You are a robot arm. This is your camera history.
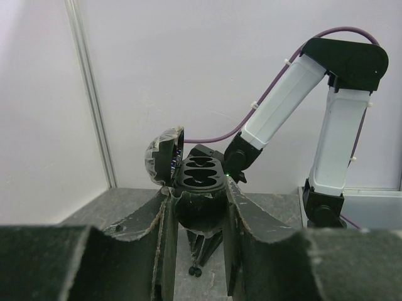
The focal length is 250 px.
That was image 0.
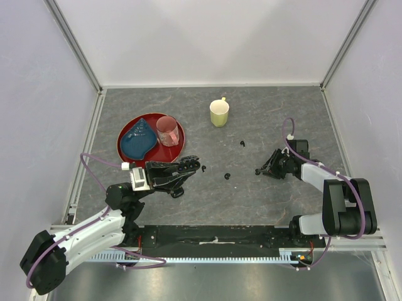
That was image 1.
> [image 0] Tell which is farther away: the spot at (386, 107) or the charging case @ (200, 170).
Probably the spot at (386, 107).
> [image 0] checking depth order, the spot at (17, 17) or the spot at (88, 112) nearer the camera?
The spot at (17, 17) sits closer.
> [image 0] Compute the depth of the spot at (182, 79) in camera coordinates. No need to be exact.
Roughly 81 cm from the viewpoint.
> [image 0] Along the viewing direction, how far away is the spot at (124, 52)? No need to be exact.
About 84 cm from the camera.
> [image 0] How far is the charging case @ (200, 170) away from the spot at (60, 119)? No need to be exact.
roughly 82 cm
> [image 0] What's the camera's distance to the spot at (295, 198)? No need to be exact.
Maybe 75 cm.
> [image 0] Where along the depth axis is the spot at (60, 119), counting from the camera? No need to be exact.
80 cm or so.
